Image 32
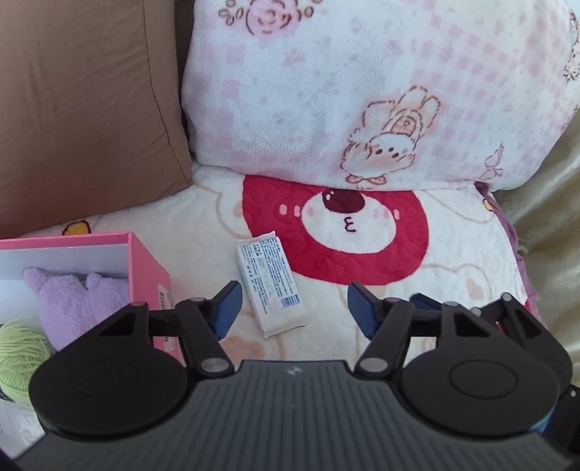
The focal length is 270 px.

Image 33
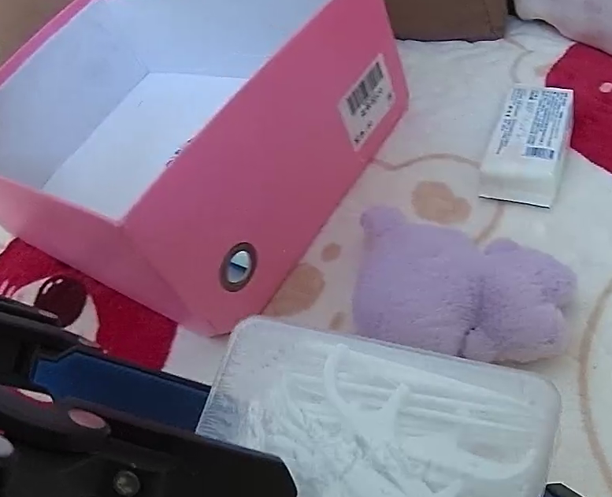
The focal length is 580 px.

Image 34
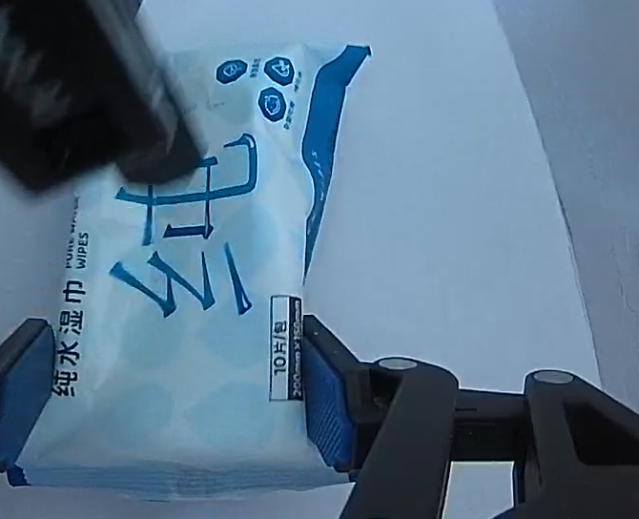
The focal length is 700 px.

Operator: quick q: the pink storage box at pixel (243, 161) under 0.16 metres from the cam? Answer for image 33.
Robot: No
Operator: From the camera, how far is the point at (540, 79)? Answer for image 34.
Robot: About 0.234 metres from the camera.
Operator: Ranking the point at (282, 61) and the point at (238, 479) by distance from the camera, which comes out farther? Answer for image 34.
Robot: The point at (282, 61) is further away.
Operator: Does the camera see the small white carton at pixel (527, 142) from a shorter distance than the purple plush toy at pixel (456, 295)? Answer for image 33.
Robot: No
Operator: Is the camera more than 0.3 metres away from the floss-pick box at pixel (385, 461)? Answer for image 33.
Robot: No
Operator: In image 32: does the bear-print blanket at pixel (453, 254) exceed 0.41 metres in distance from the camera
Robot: No
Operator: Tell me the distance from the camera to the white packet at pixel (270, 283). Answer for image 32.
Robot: 0.227 metres or so.
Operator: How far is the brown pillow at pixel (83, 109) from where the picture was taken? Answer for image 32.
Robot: The camera is 0.135 metres from the brown pillow at pixel (83, 109).
